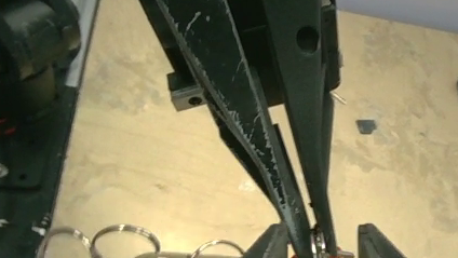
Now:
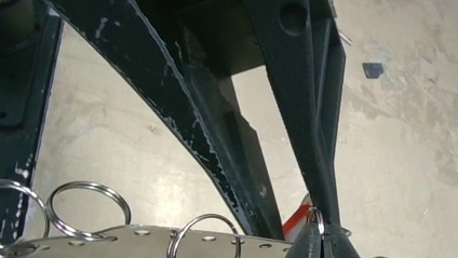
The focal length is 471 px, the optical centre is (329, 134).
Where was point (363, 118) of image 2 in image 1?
[359, 171]
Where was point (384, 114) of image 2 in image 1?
[378, 167]
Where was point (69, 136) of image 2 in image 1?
[83, 195]
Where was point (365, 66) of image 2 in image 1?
[359, 123]
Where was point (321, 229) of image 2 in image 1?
moved
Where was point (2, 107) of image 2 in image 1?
[23, 170]
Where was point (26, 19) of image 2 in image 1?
[47, 90]
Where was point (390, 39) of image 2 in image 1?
[381, 97]
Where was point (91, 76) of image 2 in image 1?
[104, 139]
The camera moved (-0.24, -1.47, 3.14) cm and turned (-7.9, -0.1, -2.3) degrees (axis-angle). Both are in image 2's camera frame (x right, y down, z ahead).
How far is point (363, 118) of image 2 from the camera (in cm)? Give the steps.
Match in image 1: (359, 171)
Lens distortion: small
With the camera's turn undone = (359, 171) rotated by (7.9, 0.1, 2.3) degrees = (360, 107)
Shift in y = 107 - 118 = -11 px
Pixels from centre = 107 - 134 = -27 px
Depth = (focal length * move down - pixels from centre * move ahead) / shift = (471 * (-1.47) - (-27) * 3.14) / (-11) = (-692.37 - (-84.78)) / (-11) = -607.59 / (-11) = 55.2 cm
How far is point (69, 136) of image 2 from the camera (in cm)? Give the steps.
Match in image 1: (83, 195)
Lens distortion: small
With the camera's turn undone = (83, 195) rotated by (7.9, 0.1, 2.3) degrees = (85, 120)
Shift in x = 85 - 69 = 16 px
Pixels from centre = 85 - 329 = -244 px
Depth = (focal length * move right - pixels from centre * move ahead) / shift = (471 * (-0.24) - (-244) * 3.14) / 16 = (-113.04 - (-766.16)) / 16 = 653.12 / 16 = 40.8 cm
